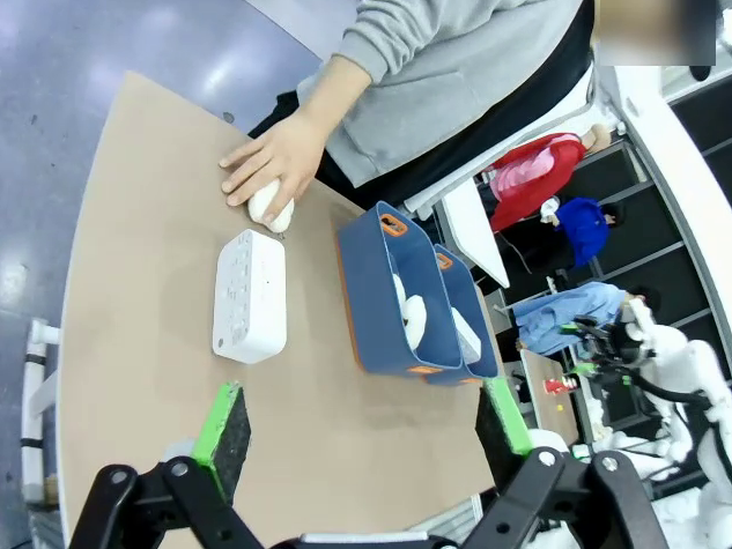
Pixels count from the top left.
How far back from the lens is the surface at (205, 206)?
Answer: About 48.1 centimetres
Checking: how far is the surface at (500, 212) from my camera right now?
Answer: About 263.5 centimetres
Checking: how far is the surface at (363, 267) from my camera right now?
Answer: About 64.7 centimetres
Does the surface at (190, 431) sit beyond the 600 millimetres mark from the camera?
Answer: No
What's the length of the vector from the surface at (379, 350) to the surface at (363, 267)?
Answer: About 13.3 centimetres
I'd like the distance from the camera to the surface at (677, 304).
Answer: About 355.3 centimetres
